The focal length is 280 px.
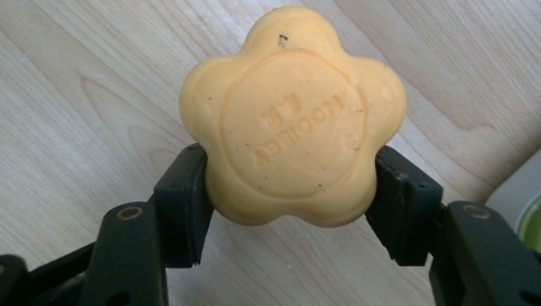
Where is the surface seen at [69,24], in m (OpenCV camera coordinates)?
(-0.092, -0.059, 0.126)

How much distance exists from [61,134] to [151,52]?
57mm

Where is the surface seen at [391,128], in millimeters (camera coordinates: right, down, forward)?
(33, -7, 77)

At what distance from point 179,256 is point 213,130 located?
0.035m

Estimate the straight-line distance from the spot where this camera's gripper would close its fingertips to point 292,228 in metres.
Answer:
0.041

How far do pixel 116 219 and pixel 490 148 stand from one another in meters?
0.167

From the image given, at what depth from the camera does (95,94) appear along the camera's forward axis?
0.425ft

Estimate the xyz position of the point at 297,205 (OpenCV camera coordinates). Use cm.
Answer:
(0.8, 1.4, 7.5)

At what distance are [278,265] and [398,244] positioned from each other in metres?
0.079

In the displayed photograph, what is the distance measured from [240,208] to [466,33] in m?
0.140

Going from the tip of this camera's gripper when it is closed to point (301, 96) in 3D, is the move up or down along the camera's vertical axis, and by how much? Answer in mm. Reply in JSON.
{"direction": "up", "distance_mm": 20}

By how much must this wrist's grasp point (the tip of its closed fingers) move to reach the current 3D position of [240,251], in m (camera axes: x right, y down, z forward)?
(-0.024, 0.043, 0.026)

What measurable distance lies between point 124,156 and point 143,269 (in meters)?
0.094

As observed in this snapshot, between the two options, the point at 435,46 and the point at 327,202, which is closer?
the point at 327,202

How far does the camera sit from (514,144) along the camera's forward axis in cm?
14.0

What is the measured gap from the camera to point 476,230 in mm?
61

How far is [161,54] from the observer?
5.10 inches

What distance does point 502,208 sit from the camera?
0.410ft

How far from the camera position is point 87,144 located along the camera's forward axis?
131 millimetres

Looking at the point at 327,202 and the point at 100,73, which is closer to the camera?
the point at 327,202

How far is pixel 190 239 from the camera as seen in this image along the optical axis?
7.2 centimetres

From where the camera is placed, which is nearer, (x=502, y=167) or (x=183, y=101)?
(x=183, y=101)

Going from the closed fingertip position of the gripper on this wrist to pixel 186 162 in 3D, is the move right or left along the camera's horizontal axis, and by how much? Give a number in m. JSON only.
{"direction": "left", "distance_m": 0.033}

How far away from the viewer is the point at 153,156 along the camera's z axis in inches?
5.23

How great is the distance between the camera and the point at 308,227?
0.139 meters
